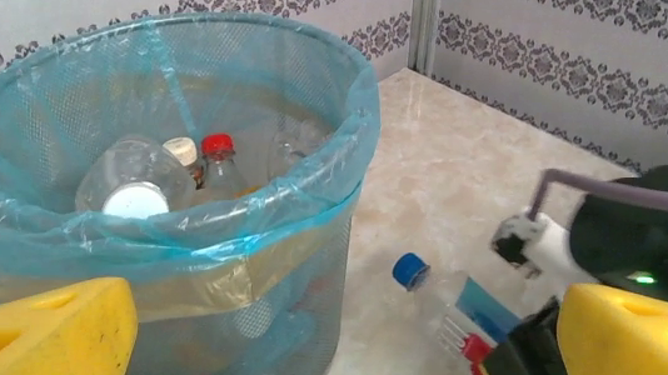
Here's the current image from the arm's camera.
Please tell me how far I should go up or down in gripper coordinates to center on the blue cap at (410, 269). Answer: down: 240 mm
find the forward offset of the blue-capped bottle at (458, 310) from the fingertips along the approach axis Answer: about 228 mm
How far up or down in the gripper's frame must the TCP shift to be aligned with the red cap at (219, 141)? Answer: down: 150 mm
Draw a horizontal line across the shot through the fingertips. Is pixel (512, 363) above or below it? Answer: below
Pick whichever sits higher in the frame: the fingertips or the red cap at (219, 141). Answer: the red cap at (219, 141)
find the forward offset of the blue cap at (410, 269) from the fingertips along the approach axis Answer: about 276 mm
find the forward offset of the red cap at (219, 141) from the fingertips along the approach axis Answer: about 352 mm
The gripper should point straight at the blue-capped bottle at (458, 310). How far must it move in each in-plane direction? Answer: right: 92 mm, down: 241 mm
